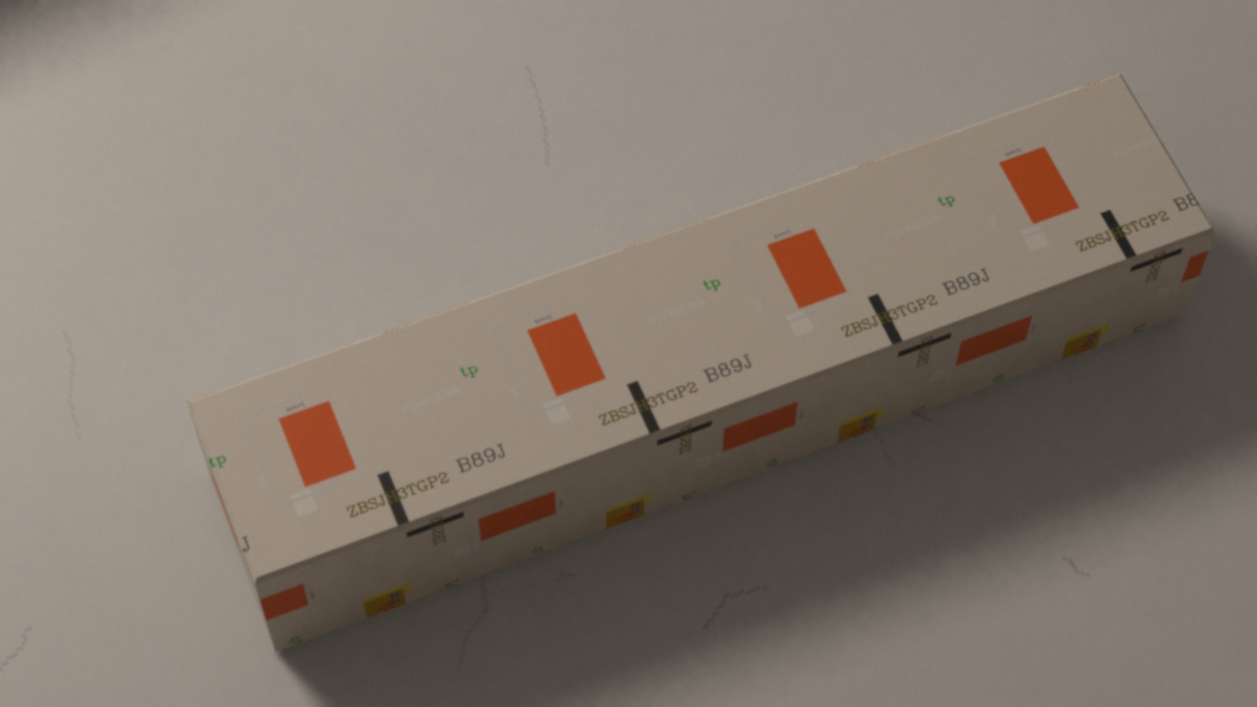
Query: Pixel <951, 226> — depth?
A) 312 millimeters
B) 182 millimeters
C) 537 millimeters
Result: C) 537 millimeters
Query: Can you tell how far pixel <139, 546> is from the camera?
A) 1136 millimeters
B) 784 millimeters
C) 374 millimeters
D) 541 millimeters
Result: D) 541 millimeters
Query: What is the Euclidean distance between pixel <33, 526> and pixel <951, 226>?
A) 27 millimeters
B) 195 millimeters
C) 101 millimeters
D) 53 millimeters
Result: B) 195 millimeters
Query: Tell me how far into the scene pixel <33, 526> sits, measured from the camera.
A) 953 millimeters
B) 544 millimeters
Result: B) 544 millimeters
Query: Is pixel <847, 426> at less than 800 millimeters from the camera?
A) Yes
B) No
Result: A) Yes
